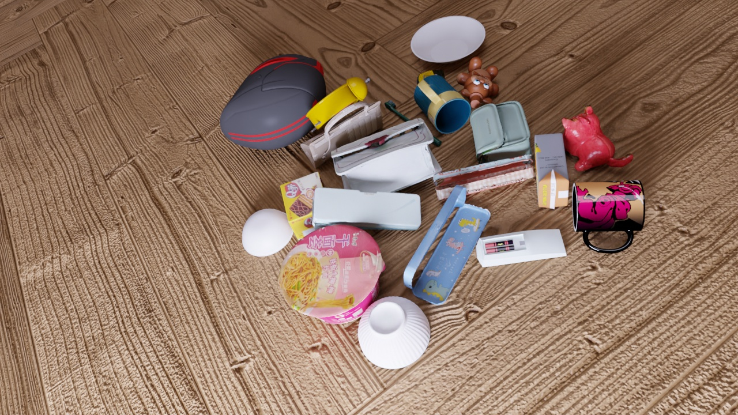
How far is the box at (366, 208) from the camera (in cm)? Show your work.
Endpoints: (312, 209), (421, 212)
Physical size: about 19.9 cm
Size in pixels = sqrt((421 - 312)^2 + (212 - 209)^2) = 109 px
Focal length: about 530 px
Distance from the camera = focal length * physical size / size in pixels = 530 * 19.9 / 109 = 96.8 cm
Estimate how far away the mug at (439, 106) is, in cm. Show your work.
Endpoints: (420, 73), (461, 127)
Physical size: about 14.1 cm
Size in pixels = sqrt((461 - 420)^2 + (127 - 73)^2) = 68 px
Distance from the camera = focal length * physical size / size in pixels = 530 * 14.1 / 68 = 109.9 cm
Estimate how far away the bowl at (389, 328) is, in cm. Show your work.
Endpoints: (357, 334), (430, 334)
Physical size: about 11.6 cm
Size in pixels = 430 - 357 = 73 px
Distance from the camera = focal length * physical size / size in pixels = 530 * 11.6 / 73 = 84.2 cm
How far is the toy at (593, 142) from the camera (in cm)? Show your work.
Endpoints: (587, 106), (619, 167)
Physical size: about 12.3 cm
Size in pixels = sqrt((619 - 587)^2 + (167 - 106)^2) = 69 px
Distance from the camera = focal length * physical size / size in pixels = 530 * 12.3 / 69 = 94.5 cm
